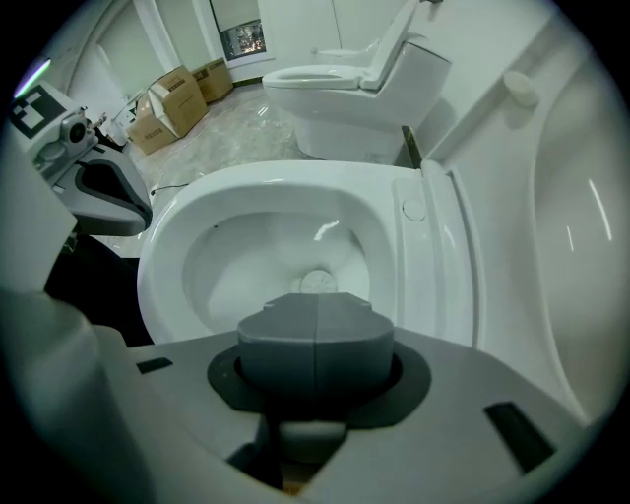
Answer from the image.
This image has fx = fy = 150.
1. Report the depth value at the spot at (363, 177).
20.1 centimetres, roughly.
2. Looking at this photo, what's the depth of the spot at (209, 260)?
Estimated at 27.9 centimetres.
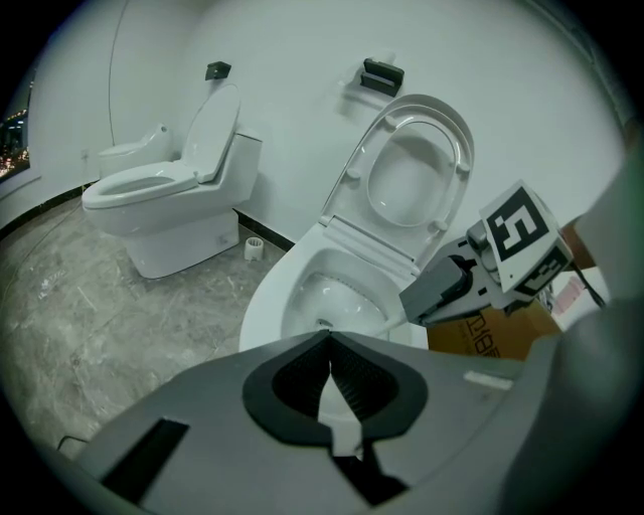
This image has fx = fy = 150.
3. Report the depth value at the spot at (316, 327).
51.8 centimetres, roughly.
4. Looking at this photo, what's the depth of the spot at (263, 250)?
Estimated at 85.4 centimetres.
